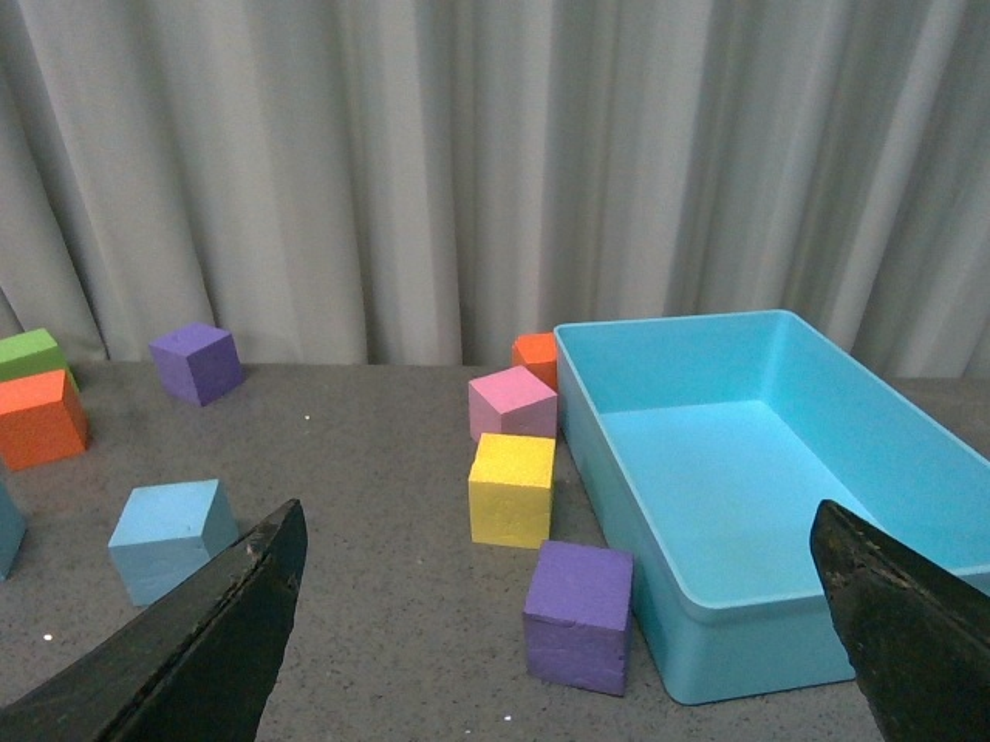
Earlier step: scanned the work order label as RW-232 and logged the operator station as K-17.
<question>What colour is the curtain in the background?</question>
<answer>Grey</answer>
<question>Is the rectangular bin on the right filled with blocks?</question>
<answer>No, the bin on the right looks empty.</answer>
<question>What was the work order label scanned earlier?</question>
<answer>RW-232</answer>
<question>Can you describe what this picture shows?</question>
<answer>Two dark gripper fingers reach over a dark speckled surface with colourful blocks and an open plastic bin, in front of a hanging curtain.</answer>
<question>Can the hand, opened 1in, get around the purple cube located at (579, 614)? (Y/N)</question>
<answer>N</answer>
